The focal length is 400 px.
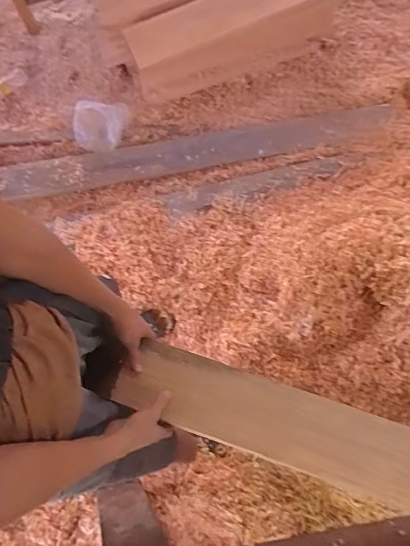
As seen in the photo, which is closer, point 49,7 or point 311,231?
point 311,231

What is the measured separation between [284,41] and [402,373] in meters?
1.274

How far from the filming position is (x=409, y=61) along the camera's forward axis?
5.477 ft

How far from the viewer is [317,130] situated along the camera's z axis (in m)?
1.604

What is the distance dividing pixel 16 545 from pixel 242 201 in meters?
1.381

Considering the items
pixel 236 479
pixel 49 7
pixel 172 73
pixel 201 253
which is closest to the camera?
pixel 236 479

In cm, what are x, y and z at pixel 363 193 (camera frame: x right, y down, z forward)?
(56.3, -28.1, 143.6)

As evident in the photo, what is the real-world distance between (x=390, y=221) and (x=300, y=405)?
0.781m

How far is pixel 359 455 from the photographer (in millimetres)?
717

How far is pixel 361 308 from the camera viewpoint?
1243mm

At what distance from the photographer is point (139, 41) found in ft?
4.980

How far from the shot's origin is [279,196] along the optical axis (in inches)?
58.70

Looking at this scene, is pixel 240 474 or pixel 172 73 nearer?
pixel 240 474

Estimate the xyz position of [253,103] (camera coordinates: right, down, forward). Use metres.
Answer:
(0.200, -0.693, 1.656)

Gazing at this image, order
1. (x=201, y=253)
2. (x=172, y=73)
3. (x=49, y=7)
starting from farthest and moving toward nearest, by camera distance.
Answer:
(x=49, y=7) > (x=172, y=73) > (x=201, y=253)

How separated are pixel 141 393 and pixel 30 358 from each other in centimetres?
29.1

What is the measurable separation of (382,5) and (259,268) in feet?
4.311

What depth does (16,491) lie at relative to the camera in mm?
412

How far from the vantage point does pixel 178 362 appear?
2.540ft

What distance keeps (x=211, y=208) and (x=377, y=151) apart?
666 mm

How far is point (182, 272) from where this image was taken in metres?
1.421

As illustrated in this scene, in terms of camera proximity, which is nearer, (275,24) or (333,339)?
(333,339)

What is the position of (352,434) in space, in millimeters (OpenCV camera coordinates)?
(266, 292, 733)
